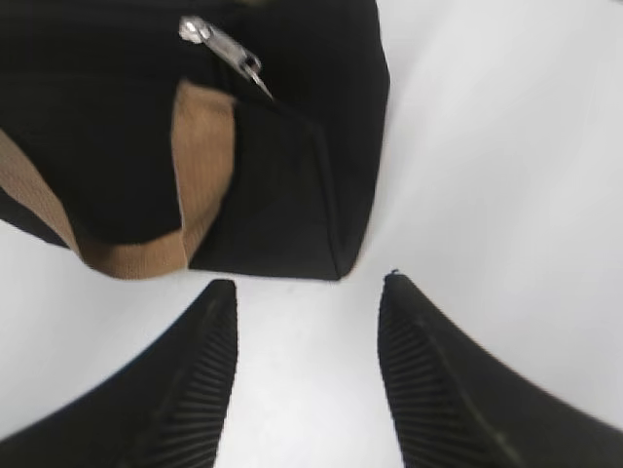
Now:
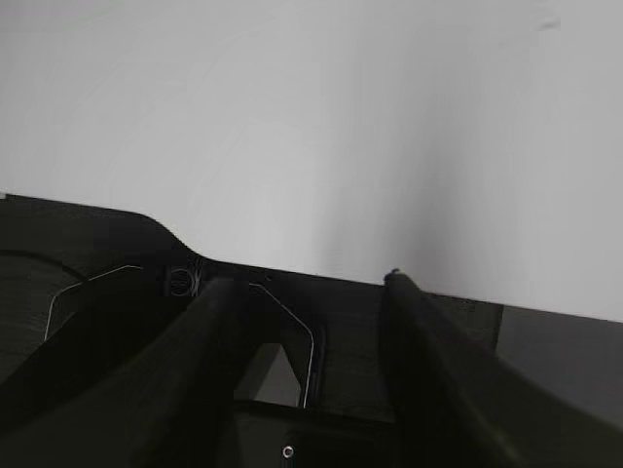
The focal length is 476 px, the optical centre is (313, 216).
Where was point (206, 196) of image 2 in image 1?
out of view
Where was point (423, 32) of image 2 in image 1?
out of view
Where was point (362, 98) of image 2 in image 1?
out of view
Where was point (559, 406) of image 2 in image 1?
on the gripper
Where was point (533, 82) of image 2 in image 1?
out of view
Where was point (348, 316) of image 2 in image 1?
out of view
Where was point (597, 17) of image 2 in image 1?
out of view
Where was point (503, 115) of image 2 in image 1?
out of view
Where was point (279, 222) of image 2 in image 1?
out of view
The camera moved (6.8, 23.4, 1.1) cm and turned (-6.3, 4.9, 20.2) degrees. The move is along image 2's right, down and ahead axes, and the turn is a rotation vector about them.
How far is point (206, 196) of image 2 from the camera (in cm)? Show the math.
Match in image 1: out of view, so can't triangulate
Depth by eye ≈ 32.0 cm
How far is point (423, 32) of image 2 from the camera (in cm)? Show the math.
Match in image 1: out of view, so can't triangulate
Depth by eye ≈ 31.1 cm
